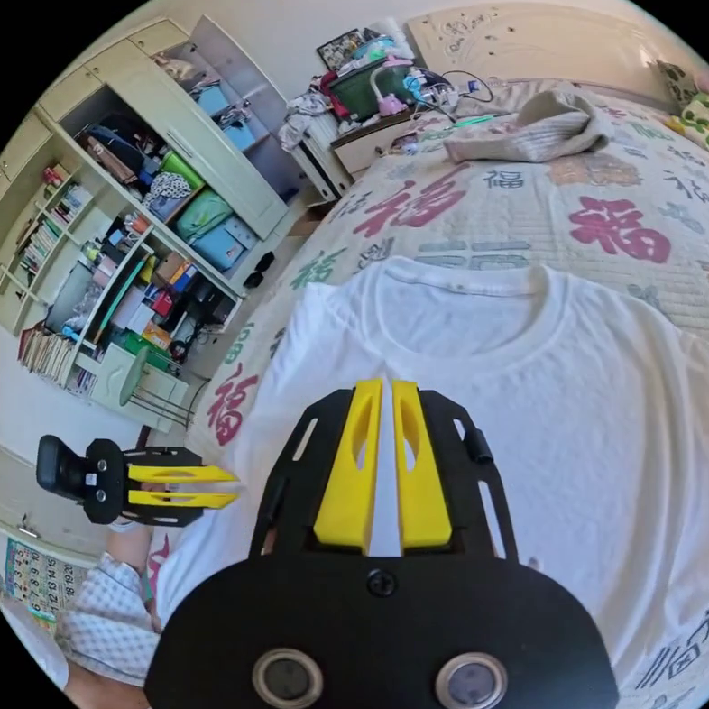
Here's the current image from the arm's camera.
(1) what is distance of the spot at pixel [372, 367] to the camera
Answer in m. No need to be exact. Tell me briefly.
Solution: 0.23 m from the camera.
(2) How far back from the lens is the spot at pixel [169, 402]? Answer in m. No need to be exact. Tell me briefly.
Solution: About 1.44 m.
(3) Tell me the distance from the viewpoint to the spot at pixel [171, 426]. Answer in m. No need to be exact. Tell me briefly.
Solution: 1.53 m or so.
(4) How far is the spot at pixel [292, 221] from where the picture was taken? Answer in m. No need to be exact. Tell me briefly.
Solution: 2.01 m, roughly.
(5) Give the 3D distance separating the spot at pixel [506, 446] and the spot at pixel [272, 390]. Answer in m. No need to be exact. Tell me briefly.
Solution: approx 0.25 m
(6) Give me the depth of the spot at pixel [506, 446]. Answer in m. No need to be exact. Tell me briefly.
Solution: 0.13 m or so.
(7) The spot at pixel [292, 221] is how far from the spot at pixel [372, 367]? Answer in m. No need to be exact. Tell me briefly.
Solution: Looks like 2.20 m.
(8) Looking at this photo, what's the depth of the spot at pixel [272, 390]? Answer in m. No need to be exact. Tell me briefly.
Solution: Somewhere near 0.29 m.
